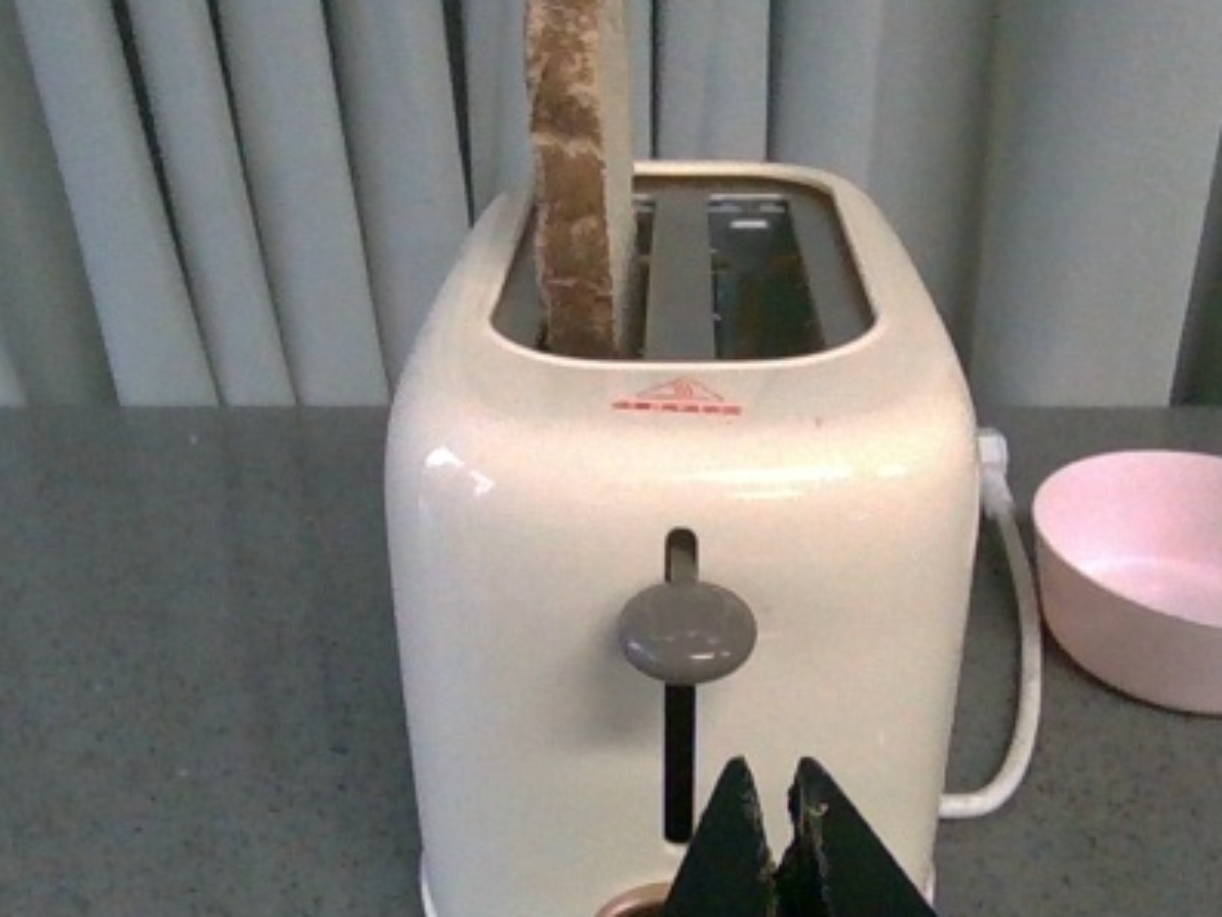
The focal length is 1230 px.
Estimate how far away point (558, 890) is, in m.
0.26
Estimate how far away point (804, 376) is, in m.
0.24
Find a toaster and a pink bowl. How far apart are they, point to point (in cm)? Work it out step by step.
Toaster: at (681, 555), depth: about 22.0 cm
Pink bowl: at (1208, 580), depth: about 46.6 cm
Offset in the image plane: about 21.0 cm
Depth offset = 46.6 - 22.0 = 24.6 cm
Straight-line distance = sqrt(offset in the image plane^2 + depth offset^2) = sqrt(21.0^2 + 24.6^2) = 32.3 cm
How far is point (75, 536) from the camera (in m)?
0.51
